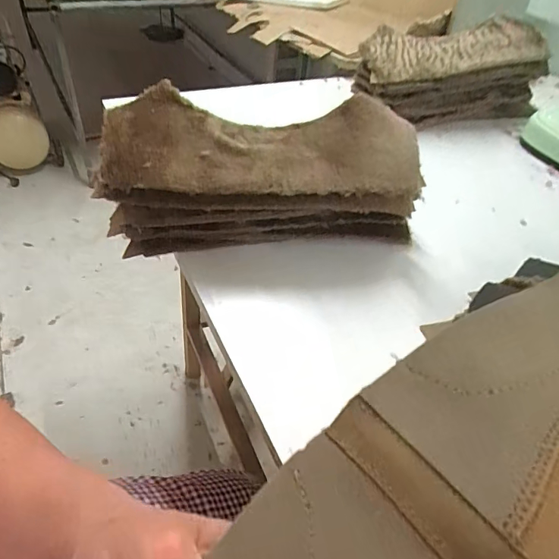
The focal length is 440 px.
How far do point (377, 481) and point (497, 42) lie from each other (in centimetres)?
92.1

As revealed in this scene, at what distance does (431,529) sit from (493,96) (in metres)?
0.91

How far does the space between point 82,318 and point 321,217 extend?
1.06 metres

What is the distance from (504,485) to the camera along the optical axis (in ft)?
0.49

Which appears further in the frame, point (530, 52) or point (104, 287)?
point (104, 287)

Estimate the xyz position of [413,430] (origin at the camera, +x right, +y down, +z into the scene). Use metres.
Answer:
(0.049, 0.056, 0.165)

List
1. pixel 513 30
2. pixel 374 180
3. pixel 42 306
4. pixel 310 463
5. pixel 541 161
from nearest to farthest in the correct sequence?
1. pixel 310 463
2. pixel 374 180
3. pixel 541 161
4. pixel 513 30
5. pixel 42 306

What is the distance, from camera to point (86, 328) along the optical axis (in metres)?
1.31

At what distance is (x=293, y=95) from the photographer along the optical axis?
3.198 ft

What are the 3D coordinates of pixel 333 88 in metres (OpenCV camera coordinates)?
(0.115, -0.416, 0.994)

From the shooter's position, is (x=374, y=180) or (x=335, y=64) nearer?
(x=374, y=180)

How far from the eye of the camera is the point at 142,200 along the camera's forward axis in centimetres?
45.8

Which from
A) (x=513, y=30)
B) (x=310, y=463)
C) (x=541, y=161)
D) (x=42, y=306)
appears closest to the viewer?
(x=310, y=463)

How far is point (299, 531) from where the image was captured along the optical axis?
0.499ft

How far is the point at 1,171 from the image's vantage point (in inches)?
68.15

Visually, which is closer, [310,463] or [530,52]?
[310,463]

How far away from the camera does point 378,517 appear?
5.83 inches

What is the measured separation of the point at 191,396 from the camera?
119.2cm

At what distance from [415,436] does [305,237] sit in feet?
1.29

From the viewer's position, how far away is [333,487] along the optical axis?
15.7cm

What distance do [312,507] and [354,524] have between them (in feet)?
0.05

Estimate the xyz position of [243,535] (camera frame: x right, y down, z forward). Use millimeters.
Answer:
(-13, 91, 154)

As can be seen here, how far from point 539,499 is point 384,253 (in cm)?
44.5
